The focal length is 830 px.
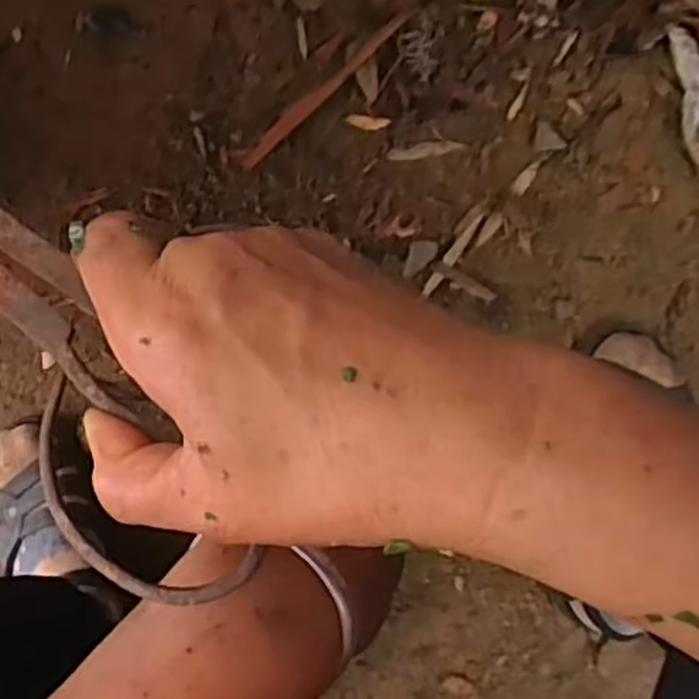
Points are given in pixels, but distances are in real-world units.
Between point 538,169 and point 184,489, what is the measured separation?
567 mm

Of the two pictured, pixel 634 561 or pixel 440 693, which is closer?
pixel 634 561

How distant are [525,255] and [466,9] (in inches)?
8.40

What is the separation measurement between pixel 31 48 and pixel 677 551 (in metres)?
0.67

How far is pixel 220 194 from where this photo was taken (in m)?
0.69

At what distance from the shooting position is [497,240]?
0.71 meters

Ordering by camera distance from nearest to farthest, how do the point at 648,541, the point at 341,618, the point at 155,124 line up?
1. the point at 648,541
2. the point at 341,618
3. the point at 155,124

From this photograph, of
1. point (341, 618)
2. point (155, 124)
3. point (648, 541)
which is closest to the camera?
point (648, 541)

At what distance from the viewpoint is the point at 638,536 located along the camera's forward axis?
0.618ft

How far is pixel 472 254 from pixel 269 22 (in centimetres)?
26.2

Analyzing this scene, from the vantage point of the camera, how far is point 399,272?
0.71m

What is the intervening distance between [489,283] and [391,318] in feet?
1.70

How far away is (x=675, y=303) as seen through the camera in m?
0.72

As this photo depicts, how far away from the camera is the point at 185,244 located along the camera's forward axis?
0.691 ft

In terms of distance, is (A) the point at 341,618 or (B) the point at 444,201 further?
(B) the point at 444,201

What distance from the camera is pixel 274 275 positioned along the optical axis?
0.686ft

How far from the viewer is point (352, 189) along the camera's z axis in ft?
2.30

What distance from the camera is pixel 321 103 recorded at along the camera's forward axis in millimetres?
693

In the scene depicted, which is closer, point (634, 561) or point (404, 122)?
point (634, 561)

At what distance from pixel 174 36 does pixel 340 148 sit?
0.566ft

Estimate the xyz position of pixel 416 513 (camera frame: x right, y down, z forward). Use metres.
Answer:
(0.015, 0.037, 0.193)

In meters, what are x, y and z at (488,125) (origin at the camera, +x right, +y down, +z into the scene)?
(0.117, -0.191, 0.710)

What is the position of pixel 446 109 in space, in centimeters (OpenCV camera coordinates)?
(8.2, -20.5, 71.0)
